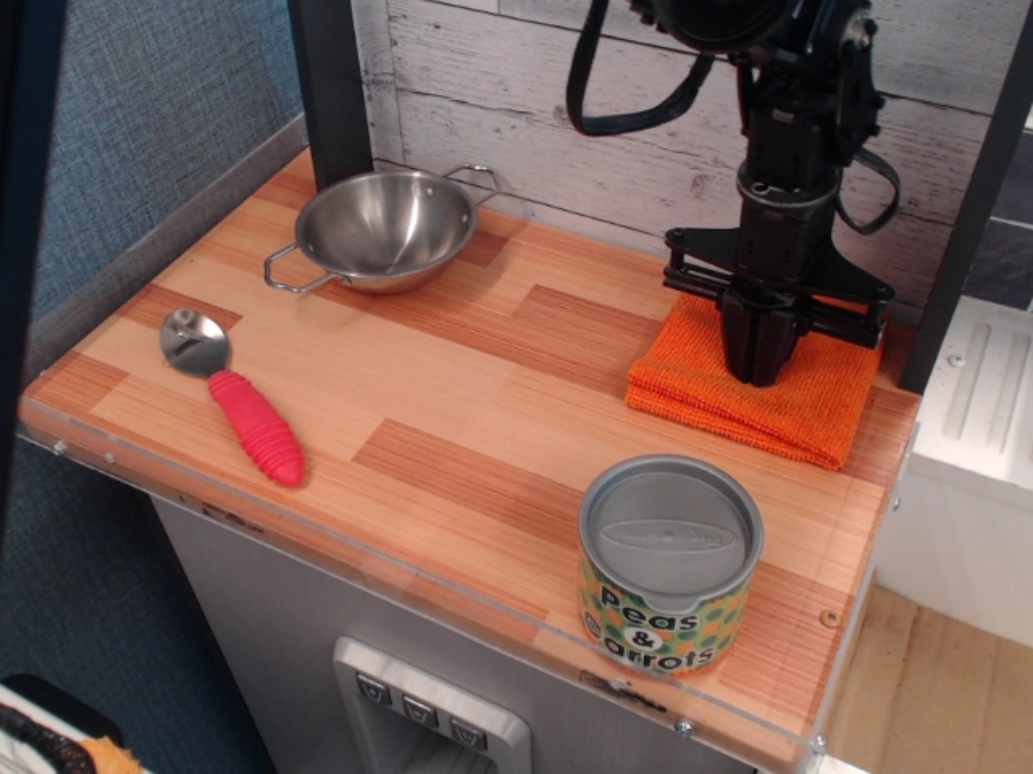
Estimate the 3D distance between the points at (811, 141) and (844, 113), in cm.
1.6
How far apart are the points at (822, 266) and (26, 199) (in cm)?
35.0
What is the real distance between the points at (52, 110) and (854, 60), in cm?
28.7
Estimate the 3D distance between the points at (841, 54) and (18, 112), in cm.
28.4
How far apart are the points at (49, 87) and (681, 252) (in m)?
0.346
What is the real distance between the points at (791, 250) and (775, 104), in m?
0.064
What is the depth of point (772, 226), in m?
0.412
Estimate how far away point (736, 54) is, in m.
0.349
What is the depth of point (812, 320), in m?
0.440
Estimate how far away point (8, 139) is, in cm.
14.7
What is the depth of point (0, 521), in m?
0.177
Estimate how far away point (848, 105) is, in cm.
36.5
